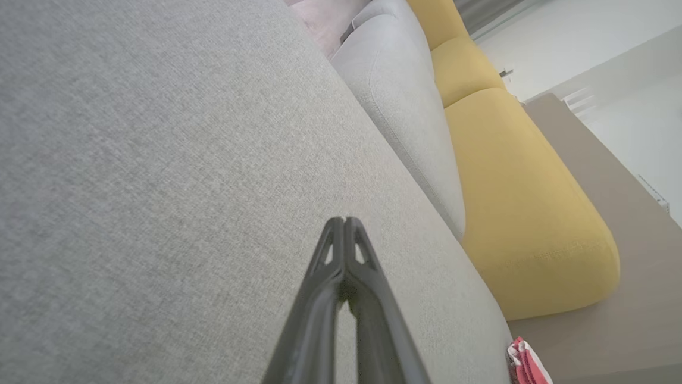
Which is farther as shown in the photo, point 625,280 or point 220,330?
point 625,280

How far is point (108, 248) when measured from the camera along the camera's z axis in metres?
0.117

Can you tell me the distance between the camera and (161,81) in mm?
164

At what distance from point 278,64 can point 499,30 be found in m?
3.462

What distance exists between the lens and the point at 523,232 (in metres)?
0.813

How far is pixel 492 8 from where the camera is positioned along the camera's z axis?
3184mm

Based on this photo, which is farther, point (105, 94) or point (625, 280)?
point (625, 280)

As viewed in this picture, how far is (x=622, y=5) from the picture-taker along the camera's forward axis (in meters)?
1.877

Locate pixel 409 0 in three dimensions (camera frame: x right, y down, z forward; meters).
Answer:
(0.593, -1.653, 2.521)

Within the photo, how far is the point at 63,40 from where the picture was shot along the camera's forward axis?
0.131 m

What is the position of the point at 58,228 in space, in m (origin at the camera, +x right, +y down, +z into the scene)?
(-0.108, 0.014, 0.107)

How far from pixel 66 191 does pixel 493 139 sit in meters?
1.349

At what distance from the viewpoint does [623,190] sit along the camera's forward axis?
101.7cm

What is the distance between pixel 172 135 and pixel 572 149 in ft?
5.308

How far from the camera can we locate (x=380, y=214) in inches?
11.95

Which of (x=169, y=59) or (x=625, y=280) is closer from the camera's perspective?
(x=169, y=59)

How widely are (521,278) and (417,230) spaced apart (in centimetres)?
62.3

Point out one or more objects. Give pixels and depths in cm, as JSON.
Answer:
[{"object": "garment", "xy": [530, 375], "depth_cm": 45.6}]
